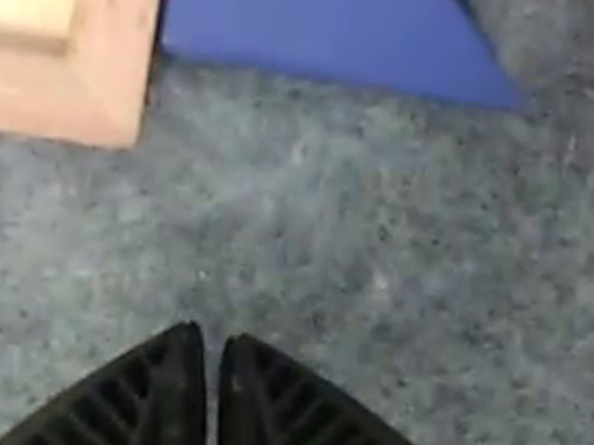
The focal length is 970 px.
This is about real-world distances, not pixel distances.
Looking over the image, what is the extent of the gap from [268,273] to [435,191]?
0.026m

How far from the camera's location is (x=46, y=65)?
0.387ft

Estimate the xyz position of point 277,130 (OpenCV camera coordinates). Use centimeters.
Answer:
(-0.3, -1.2, 13.1)

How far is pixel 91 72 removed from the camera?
0.118 metres

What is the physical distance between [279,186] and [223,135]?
1.0 cm

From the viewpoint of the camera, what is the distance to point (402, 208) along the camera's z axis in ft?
0.446

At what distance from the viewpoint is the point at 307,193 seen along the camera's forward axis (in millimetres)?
133

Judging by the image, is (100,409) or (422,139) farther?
(422,139)

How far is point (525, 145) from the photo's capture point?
0.138 meters

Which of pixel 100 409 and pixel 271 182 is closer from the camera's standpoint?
pixel 100 409

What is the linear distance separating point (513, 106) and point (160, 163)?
0.048 meters

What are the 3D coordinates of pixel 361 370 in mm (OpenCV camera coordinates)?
(9, 21, 138)

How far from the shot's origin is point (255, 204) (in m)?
0.132

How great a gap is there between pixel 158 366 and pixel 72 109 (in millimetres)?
33

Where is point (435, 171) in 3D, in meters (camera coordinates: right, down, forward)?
(0.019, -0.007, 0.136)

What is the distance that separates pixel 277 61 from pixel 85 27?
0.080ft

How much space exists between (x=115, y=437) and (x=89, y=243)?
31mm

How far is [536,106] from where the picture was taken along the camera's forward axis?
0.137 m

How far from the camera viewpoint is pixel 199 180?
0.428 ft

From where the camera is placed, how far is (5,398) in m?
0.131
